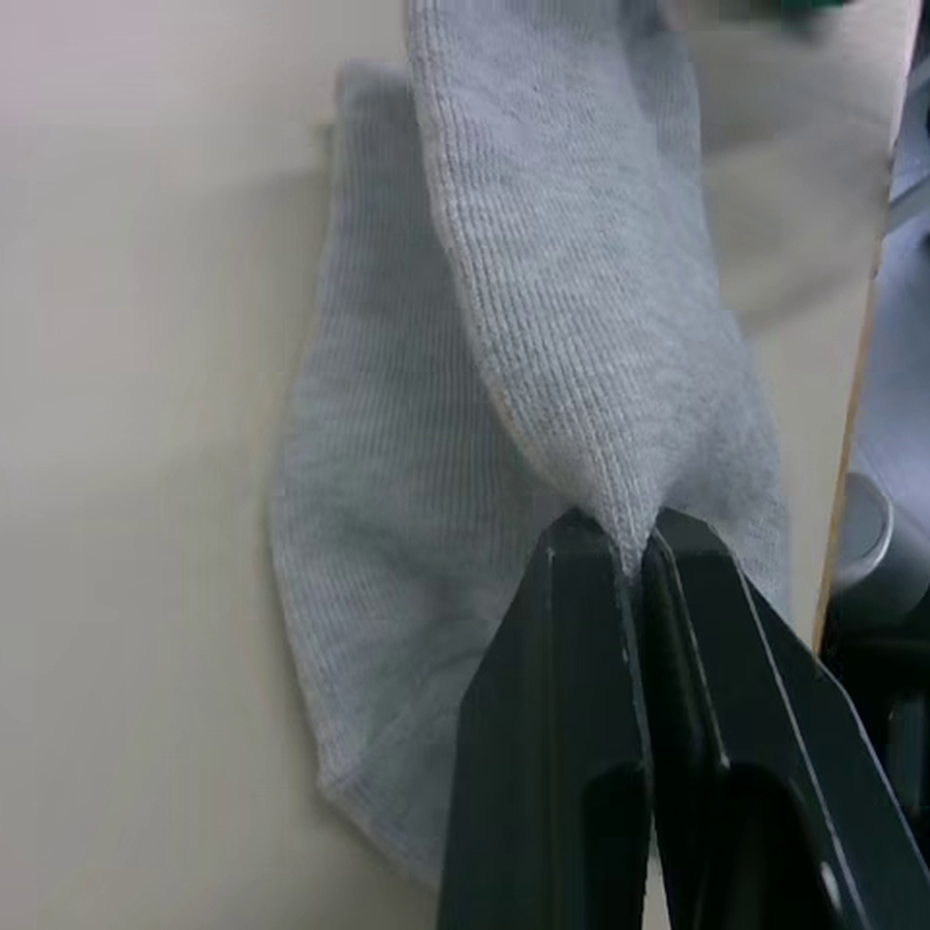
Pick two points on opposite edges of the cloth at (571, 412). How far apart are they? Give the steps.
Actual size ≈ 7.7 cm
Endpoints: (279, 471), (754, 376)
Apparent size = √((754 - 279)² + (471 - 376)²) = 484 px
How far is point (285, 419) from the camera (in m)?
0.123
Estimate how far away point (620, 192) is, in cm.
12.1
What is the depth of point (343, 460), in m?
0.117
